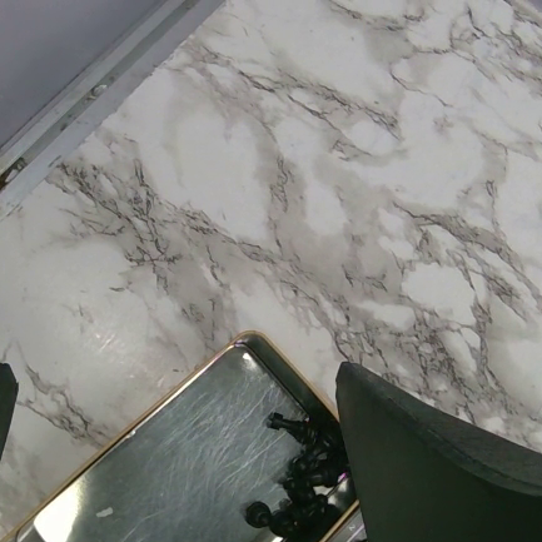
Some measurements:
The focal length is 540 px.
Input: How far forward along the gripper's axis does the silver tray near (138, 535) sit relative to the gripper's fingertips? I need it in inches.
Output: 0.9 in
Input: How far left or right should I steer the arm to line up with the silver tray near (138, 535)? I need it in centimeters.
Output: Left 3.0 cm
